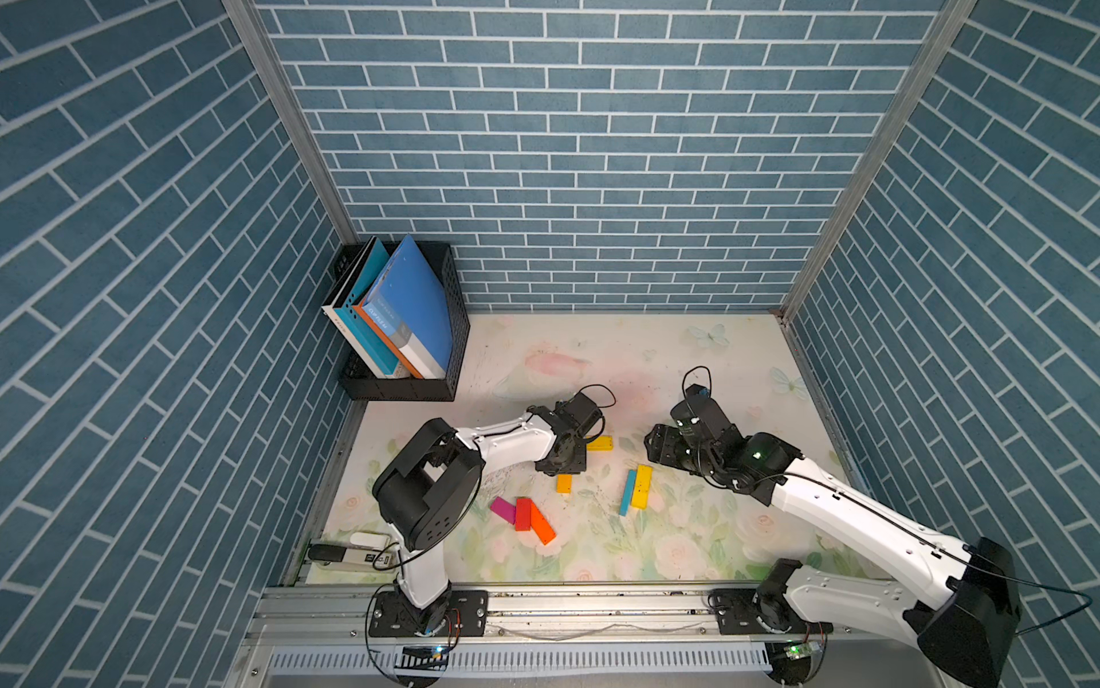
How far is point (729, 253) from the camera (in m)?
1.114
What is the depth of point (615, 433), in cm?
99.3
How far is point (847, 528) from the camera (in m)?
0.474
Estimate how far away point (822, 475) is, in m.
0.515
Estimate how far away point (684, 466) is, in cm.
69.0
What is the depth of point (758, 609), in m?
0.740
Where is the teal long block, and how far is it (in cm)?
(629, 485), 87.8 cm
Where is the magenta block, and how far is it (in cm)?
(499, 507), 87.2 cm
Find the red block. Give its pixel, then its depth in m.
(523, 516), 0.843 m
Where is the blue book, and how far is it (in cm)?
(411, 301), 102.3 cm
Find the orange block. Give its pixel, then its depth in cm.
(541, 526), 85.1 cm
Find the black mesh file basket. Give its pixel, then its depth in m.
(358, 378), 1.053 m
